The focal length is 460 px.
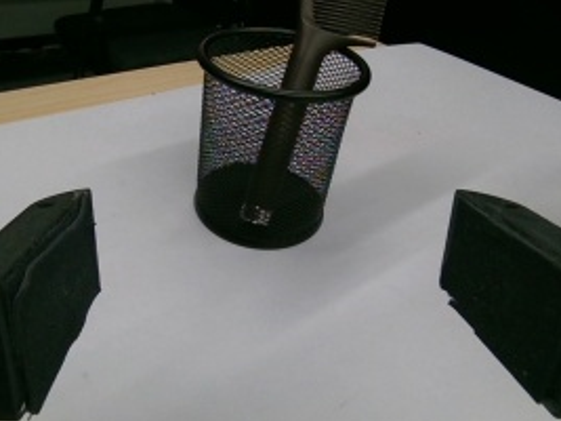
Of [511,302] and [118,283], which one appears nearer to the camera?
[511,302]

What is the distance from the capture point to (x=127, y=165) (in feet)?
1.021

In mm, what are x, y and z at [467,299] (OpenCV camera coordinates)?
(39, 19, 98)

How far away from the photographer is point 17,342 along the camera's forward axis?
0.066m

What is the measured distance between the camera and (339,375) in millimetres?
209

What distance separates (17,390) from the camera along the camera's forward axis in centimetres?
6.7

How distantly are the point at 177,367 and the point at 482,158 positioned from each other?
12.18 inches

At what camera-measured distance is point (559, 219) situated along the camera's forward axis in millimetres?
340

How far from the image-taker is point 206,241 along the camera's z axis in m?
0.264

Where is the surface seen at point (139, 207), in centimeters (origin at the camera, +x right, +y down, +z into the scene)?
(-8.8, -0.2, 27.8)

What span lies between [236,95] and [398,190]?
0.165 meters

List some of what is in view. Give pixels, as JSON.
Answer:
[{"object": "mesh cup", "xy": [276, 135]}]

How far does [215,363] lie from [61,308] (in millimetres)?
133

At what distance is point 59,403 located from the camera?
0.176 metres

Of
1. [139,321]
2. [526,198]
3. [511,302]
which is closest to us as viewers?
[511,302]

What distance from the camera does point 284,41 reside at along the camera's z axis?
0.271m

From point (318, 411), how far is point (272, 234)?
0.332ft

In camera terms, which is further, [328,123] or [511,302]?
[328,123]
